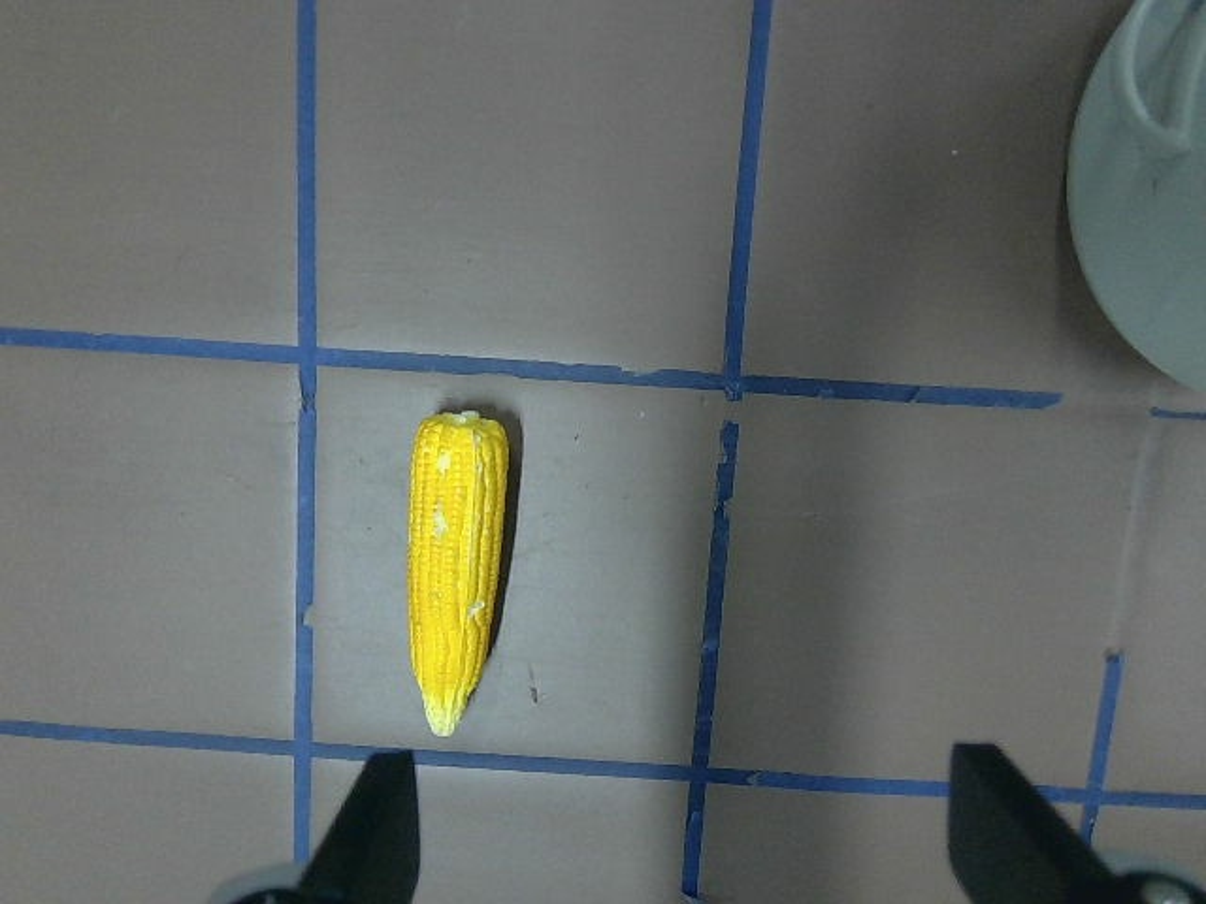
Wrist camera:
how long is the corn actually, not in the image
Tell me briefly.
The longest measurement of the corn is around 179 mm.
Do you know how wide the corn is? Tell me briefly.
From the image, the width of the corn is estimated at 46 mm.
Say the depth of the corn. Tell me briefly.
The range from the camera to the corn is 439 mm.
